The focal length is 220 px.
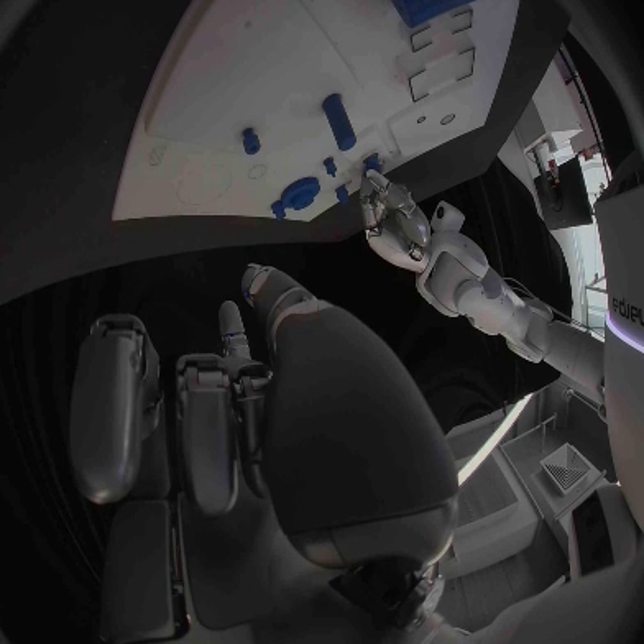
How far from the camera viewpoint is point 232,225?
0.331 m

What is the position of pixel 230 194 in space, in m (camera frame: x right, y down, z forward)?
(-0.109, -0.129, 0.241)

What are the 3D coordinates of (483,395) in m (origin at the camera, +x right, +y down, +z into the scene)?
(1.025, 0.347, 1.162)

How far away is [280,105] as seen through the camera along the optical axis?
13.5cm

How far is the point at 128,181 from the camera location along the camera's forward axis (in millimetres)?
126

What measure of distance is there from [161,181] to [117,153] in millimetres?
52

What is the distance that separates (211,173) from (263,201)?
0.119 meters

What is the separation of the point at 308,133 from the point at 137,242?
237mm

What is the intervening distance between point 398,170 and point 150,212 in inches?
16.55

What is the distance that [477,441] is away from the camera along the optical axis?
202.9cm

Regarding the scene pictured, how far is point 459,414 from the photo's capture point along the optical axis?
1.155 m

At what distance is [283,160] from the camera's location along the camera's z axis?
0.229 metres

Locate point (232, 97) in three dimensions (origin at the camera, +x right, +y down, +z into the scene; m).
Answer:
(-0.054, -0.120, 0.109)

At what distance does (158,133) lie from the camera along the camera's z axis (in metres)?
0.098

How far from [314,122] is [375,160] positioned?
0.154 meters

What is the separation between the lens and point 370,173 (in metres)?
0.294

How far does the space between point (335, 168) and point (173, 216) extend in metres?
0.215

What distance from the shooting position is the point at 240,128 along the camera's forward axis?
138 millimetres

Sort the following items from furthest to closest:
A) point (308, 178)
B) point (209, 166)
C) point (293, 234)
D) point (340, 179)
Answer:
1. point (293, 234)
2. point (340, 179)
3. point (308, 178)
4. point (209, 166)

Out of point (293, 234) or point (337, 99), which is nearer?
point (337, 99)

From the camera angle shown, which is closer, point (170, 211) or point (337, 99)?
point (337, 99)

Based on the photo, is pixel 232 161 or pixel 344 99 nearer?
pixel 344 99

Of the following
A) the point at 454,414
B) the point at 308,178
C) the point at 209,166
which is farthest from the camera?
the point at 454,414
